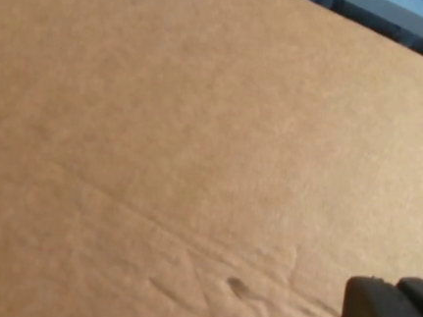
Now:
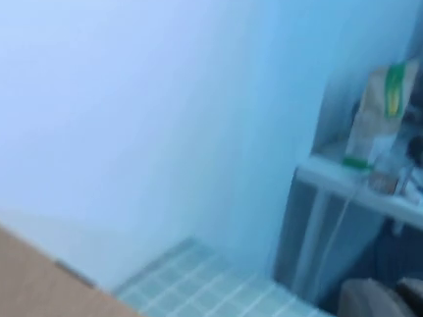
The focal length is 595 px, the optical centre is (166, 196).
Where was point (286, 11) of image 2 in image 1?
out of view
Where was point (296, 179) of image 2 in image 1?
out of view
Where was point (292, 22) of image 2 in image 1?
out of view
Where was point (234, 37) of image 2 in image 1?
out of view
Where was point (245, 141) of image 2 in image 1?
out of view
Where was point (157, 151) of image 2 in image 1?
out of view
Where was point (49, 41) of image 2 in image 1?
out of view
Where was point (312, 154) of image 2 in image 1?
out of view
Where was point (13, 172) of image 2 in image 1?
out of view
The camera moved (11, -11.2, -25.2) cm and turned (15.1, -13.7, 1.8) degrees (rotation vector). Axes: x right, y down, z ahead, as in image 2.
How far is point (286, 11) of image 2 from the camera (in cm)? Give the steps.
Match in image 1: out of view, so can't triangulate
Depth by eye ≈ 105.0 cm
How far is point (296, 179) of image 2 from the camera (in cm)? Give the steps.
Match in image 1: out of view, so can't triangulate
Depth by eye ≈ 136.5 cm
